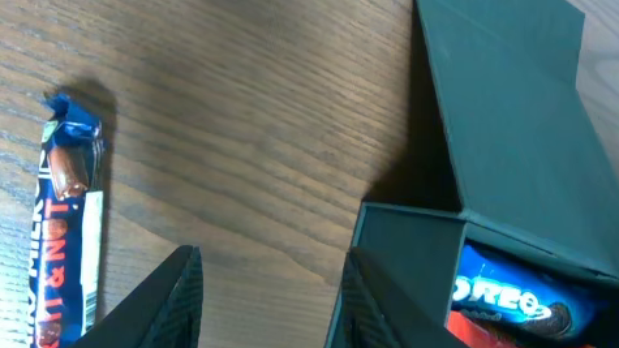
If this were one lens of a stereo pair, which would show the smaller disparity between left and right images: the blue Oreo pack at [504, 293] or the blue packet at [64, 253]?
The blue Oreo pack.
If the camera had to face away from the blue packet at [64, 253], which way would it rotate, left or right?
Right.
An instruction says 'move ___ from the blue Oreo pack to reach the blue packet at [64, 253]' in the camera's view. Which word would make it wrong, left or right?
Right.
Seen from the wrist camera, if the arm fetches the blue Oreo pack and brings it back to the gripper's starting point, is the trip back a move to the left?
Yes.
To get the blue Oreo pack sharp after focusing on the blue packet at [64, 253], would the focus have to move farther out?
Yes.
